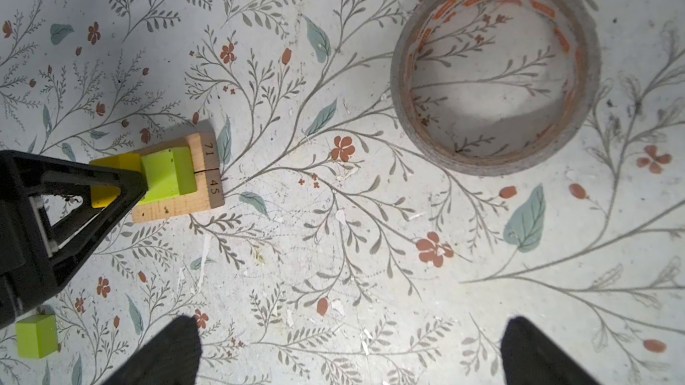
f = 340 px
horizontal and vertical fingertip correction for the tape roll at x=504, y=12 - 8 centimetres to the right, 7 centimetres up
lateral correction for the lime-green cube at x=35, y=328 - left
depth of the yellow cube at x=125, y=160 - 23 centimetres
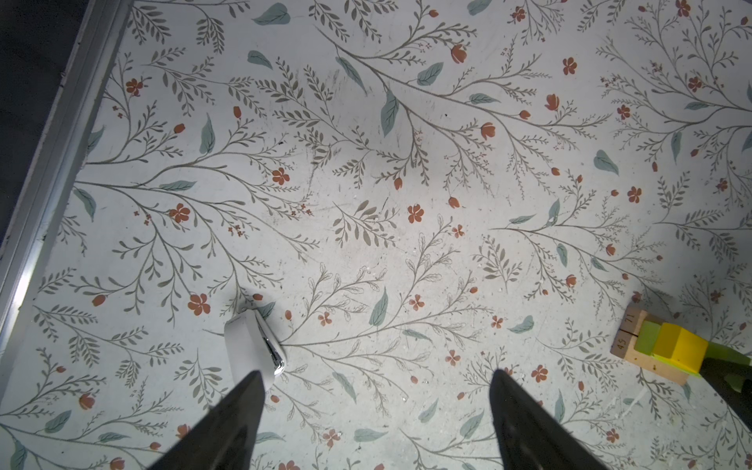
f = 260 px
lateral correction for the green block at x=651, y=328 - right
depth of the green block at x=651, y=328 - 25 centimetres
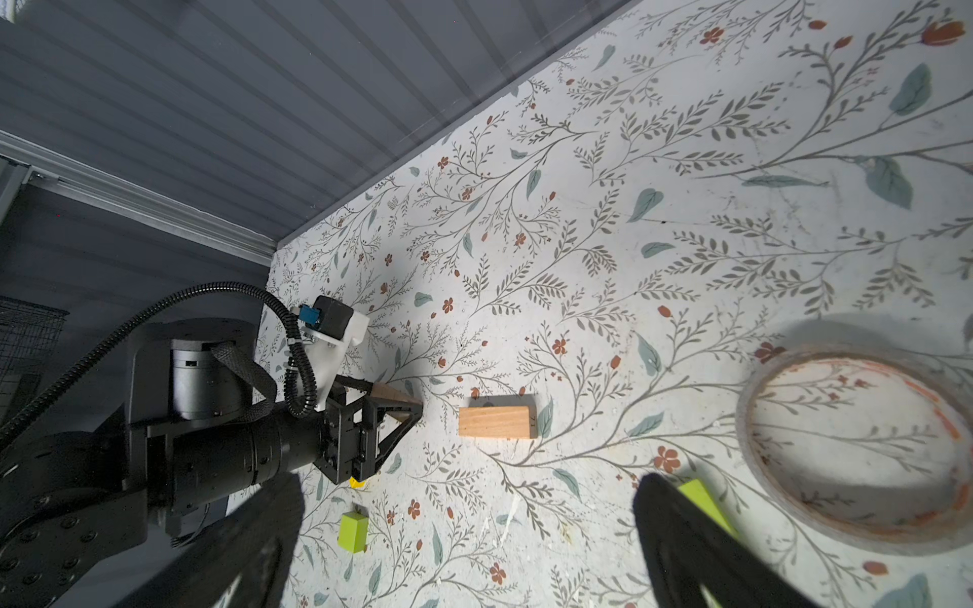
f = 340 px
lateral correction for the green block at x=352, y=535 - left
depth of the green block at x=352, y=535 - 37 centimetres
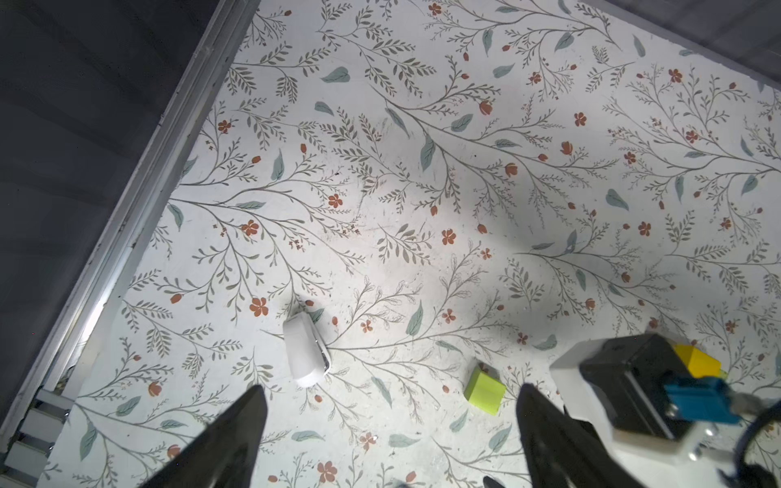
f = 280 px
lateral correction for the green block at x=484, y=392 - right
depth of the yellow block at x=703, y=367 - 26 centimetres
